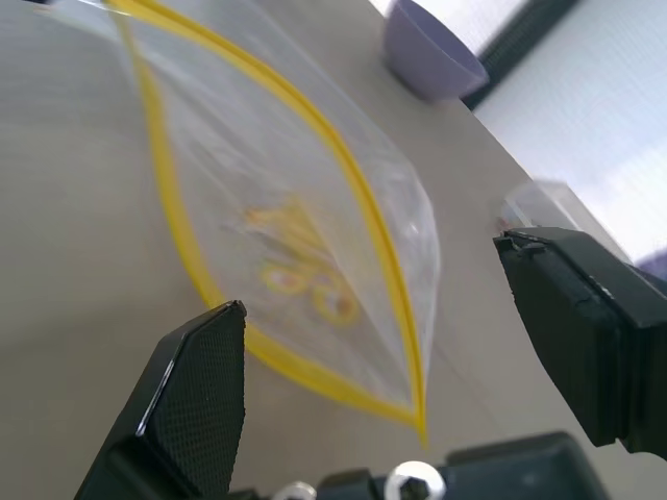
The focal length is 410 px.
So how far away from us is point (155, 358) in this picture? 7 centimetres
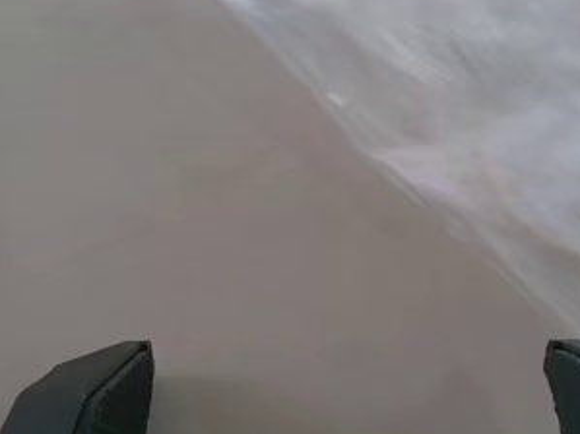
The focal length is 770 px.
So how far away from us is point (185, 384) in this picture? 11 centimetres
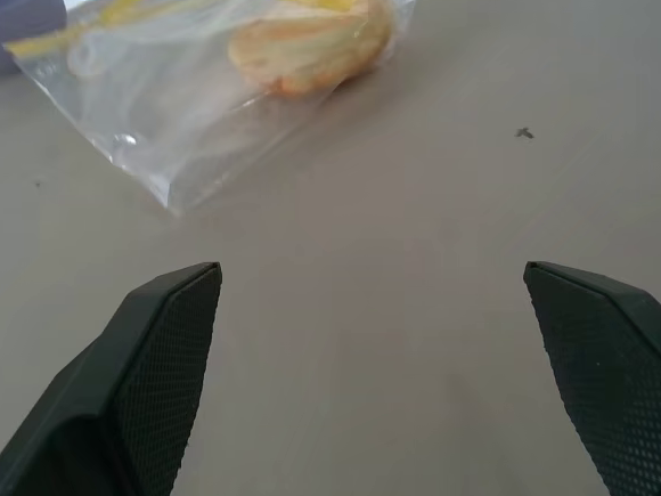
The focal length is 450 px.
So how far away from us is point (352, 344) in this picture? 15 centimetres
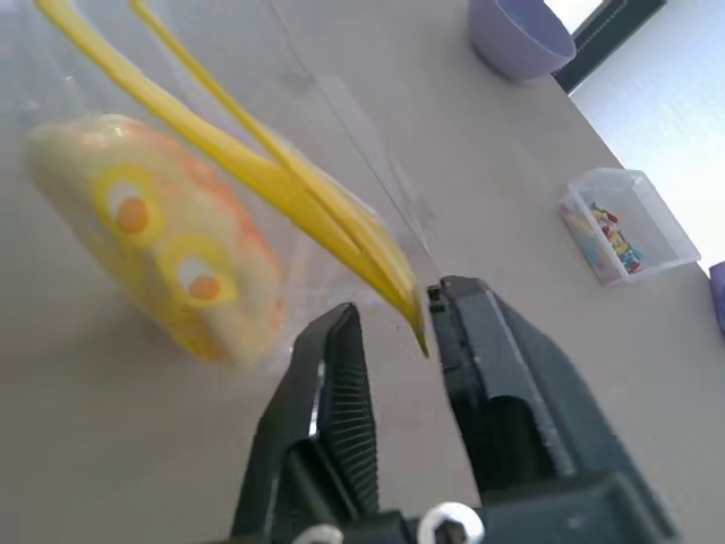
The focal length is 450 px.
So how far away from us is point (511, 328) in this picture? 7 centimetres
